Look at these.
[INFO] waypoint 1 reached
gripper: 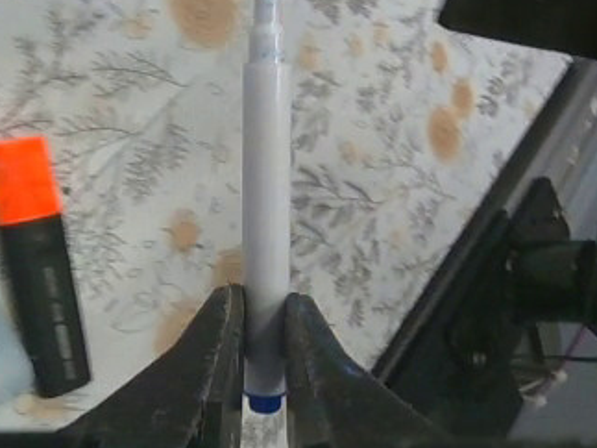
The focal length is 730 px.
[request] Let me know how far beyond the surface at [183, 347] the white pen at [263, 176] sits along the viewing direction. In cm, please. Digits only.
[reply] 2.8
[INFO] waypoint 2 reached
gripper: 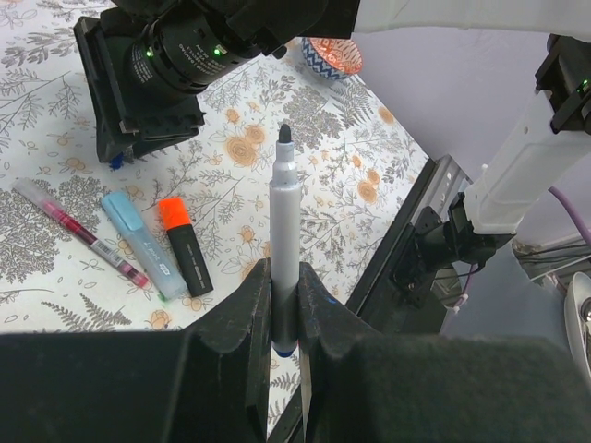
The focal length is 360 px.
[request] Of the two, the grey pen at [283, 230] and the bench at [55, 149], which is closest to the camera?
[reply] grey pen
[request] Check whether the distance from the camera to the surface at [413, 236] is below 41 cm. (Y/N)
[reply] N.
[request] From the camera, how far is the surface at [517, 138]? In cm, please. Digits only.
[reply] 35.3
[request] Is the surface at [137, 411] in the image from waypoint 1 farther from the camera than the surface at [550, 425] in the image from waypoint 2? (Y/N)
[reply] Y.
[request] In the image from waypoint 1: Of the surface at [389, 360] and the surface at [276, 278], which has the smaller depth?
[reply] surface at [276, 278]
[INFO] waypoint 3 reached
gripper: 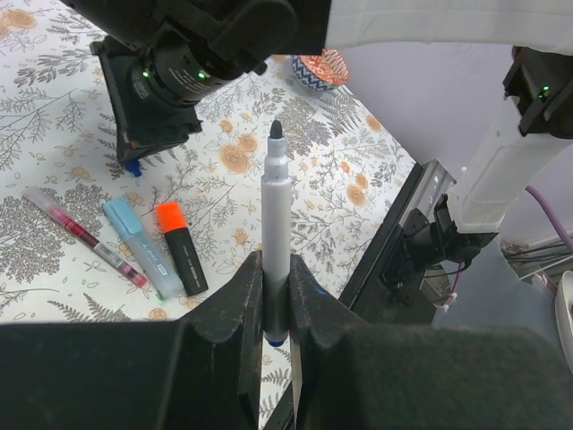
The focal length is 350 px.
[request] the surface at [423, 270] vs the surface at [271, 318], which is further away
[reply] surface at [423, 270]
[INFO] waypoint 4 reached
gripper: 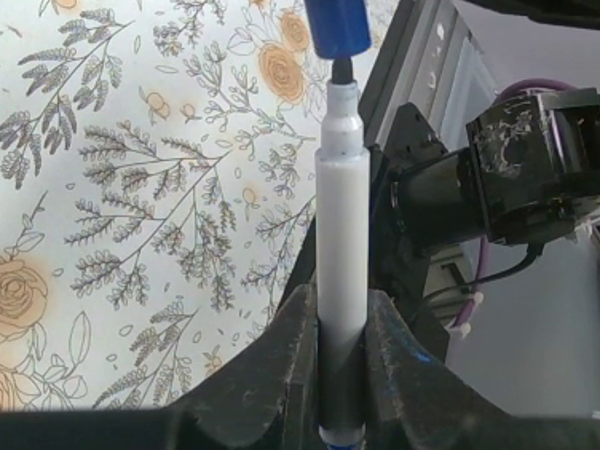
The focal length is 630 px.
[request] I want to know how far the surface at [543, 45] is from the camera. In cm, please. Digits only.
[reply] 63.5
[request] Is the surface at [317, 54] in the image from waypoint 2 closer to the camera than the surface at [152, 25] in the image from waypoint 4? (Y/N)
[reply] N.
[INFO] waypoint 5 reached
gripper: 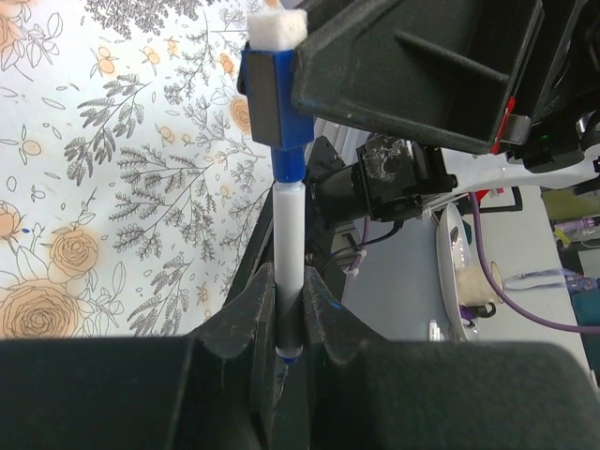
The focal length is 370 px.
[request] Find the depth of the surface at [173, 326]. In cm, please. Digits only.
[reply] 25.6
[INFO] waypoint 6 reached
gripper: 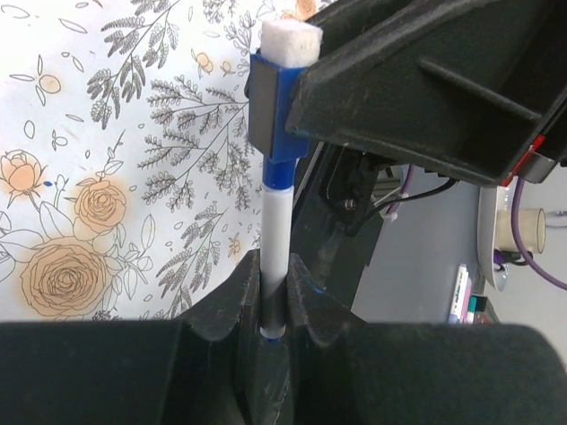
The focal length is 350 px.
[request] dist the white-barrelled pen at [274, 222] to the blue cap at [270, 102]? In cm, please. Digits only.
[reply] 3.8
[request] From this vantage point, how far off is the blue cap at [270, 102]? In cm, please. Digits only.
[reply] 7.9
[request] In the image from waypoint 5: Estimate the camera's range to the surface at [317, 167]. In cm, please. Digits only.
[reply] 45.6
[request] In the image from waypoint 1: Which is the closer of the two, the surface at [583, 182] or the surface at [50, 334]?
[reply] surface at [50, 334]
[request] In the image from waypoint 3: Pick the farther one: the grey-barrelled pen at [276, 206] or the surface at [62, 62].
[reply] surface at [62, 62]
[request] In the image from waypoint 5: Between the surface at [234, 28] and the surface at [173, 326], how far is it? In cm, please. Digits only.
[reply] 32.3
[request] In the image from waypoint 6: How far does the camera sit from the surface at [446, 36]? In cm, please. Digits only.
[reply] 8.5
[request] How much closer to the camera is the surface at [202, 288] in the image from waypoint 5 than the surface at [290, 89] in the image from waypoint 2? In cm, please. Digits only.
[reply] 29.4
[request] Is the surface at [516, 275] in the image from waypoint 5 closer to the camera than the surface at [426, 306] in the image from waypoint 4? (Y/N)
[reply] N.
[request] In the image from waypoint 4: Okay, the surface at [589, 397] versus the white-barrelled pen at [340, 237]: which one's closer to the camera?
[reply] white-barrelled pen at [340, 237]
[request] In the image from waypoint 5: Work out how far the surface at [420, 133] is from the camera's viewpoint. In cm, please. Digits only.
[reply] 10.7
